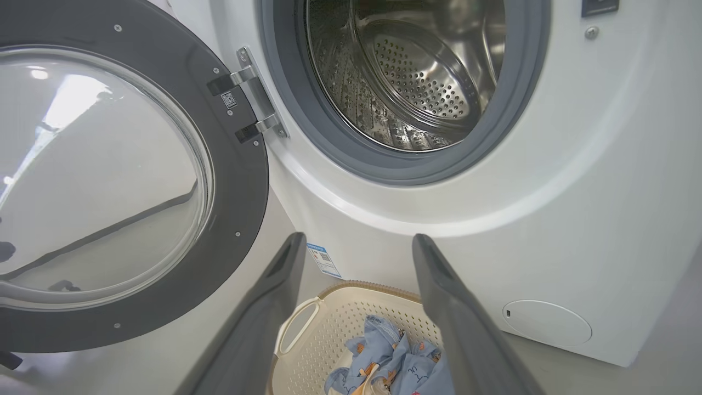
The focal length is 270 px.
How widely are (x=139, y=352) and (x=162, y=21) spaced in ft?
2.406

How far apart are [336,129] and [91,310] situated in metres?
0.409

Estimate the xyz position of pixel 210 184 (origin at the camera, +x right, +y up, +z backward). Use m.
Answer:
(-0.191, 0.018, -0.375)

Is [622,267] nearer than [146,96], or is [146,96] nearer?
[622,267]

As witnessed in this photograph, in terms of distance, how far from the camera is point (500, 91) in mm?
226

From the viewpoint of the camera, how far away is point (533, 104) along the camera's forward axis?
0.723 ft

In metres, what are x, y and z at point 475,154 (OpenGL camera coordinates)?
(0.132, 0.044, -0.276)

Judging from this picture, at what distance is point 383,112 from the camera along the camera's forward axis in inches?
23.55

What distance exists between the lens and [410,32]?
50.9cm

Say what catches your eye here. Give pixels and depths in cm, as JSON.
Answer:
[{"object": "grey-blue rubber gasket", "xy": [327, 130], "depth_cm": 38.7}, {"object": "bare perforated steel drum", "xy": [416, 82], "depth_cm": 56.3}, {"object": "metal hinge", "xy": [255, 99], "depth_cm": 38.0}]

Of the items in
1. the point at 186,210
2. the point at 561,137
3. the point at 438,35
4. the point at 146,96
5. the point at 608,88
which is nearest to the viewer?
the point at 608,88

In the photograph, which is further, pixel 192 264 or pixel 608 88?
pixel 192 264

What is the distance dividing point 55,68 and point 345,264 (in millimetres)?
497

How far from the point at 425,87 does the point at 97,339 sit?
688 millimetres

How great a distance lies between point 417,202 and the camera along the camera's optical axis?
14.36 inches

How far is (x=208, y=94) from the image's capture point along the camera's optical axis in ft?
1.127

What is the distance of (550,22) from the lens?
18.3 cm

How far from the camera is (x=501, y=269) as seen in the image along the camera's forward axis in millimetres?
325
